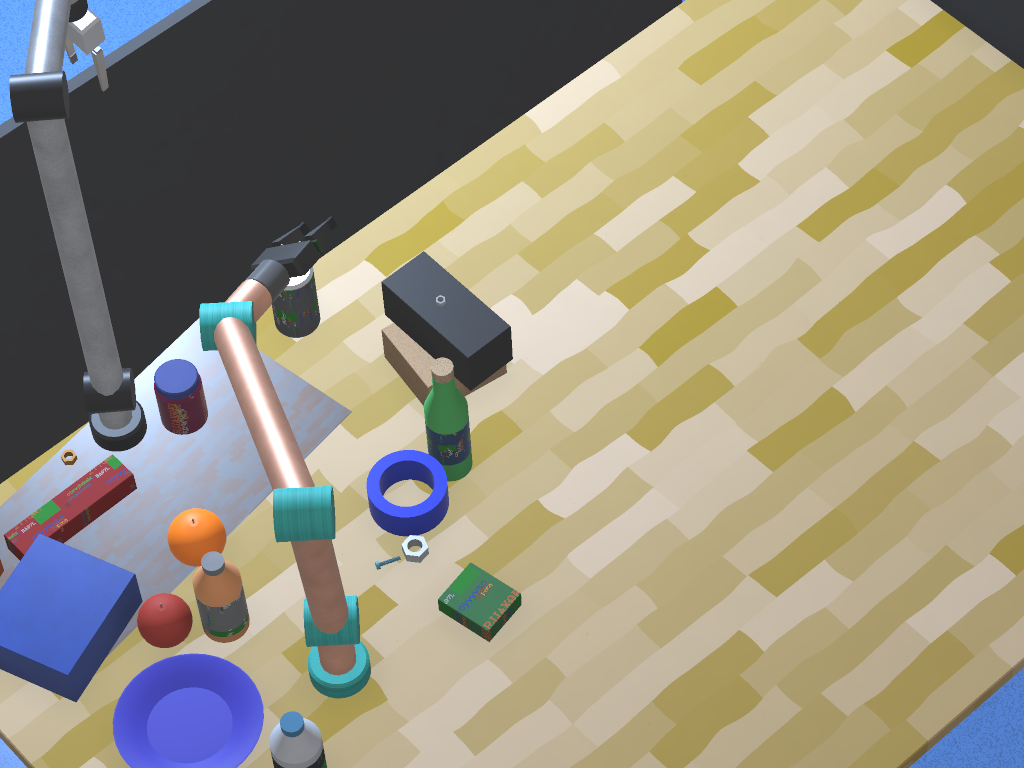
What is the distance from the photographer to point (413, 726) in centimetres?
387.3

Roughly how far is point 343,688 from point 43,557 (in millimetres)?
447

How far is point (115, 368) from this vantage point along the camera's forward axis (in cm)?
402.3

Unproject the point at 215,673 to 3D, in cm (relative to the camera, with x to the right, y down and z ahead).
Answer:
(-39.3, 38.4, 391.5)

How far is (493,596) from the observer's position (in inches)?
155.47

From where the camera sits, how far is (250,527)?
4061mm

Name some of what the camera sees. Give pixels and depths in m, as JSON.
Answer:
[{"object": "bottle", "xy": [448, 422], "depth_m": 3.979}, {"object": "box", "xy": [63, 616], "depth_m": 3.904}]

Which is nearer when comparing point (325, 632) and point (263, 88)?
point (325, 632)

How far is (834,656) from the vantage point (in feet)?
12.834

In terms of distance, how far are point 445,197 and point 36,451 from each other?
2.694 ft

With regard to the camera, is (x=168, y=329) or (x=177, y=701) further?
(x=168, y=329)

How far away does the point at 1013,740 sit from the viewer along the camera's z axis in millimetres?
4603

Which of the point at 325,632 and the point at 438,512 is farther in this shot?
the point at 438,512

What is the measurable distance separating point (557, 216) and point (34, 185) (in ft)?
2.506

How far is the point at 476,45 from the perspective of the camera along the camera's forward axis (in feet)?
15.910

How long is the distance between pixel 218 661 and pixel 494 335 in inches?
23.00

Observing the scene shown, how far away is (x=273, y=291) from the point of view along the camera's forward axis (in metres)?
3.890

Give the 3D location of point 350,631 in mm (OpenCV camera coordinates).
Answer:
(-207, 317, 3786)
